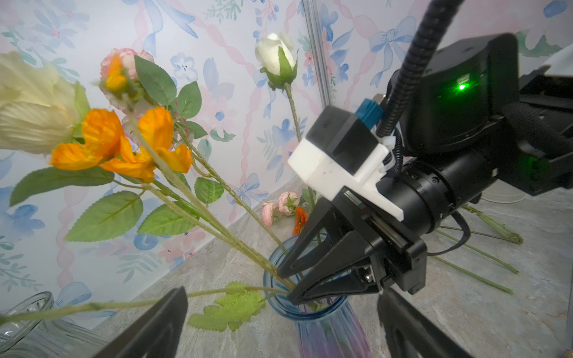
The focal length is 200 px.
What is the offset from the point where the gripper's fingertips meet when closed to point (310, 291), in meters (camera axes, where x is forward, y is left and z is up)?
(0.074, -0.025, -0.033)

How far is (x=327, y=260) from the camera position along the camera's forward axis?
0.157 meters

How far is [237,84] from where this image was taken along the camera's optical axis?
0.676 metres

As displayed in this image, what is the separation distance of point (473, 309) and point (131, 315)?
753 mm

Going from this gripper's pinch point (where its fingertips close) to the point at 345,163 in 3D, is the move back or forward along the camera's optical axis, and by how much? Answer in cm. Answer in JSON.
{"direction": "forward", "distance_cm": 2.5}

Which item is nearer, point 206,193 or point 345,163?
point 345,163

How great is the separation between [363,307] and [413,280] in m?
0.276

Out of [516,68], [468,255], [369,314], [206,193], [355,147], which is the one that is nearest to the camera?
[355,147]

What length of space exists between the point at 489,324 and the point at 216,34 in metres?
0.864

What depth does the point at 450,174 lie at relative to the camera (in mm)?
163

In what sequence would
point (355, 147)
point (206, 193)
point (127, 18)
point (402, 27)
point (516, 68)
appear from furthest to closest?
1. point (402, 27)
2. point (127, 18)
3. point (206, 193)
4. point (516, 68)
5. point (355, 147)

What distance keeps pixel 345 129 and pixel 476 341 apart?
15.56 inches

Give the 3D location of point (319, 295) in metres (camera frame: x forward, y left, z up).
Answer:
(0.170, -0.032, -0.089)

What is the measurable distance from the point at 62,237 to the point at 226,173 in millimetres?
435

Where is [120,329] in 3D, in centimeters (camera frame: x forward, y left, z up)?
(50.9, 41.0, -34.6)

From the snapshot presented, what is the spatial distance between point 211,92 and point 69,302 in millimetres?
653

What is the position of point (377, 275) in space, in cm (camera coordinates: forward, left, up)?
(15.6, -7.5, -6.7)

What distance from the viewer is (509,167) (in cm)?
15.8

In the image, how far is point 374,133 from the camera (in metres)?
0.125

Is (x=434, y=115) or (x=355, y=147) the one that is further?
(x=434, y=115)

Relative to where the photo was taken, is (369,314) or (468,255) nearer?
(369,314)

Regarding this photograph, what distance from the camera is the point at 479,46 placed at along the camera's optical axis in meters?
0.132

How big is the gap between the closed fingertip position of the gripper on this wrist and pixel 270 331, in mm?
373

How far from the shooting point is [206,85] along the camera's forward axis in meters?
0.619

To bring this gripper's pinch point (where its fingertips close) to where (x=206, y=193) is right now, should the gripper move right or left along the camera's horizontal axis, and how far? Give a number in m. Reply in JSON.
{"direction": "left", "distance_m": 0.090}

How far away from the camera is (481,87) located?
13.6cm

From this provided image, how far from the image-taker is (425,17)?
3.19 inches
